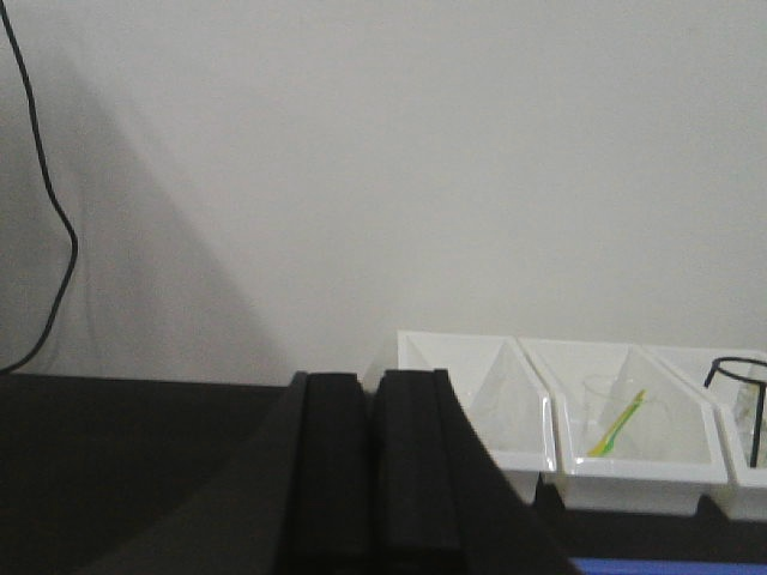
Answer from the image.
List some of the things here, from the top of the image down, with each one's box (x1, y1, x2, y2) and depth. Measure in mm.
1. white plastic bin: [398, 332, 556, 503]; 709 mm
2. white plastic bin: [520, 339, 727, 515]; 626 mm
3. white plastic bin: [647, 346, 767, 521]; 575 mm
4. black wire holder: [705, 357, 767, 468]; 664 mm
5. yellow green toothbrush: [587, 389, 645, 456]; 664 mm

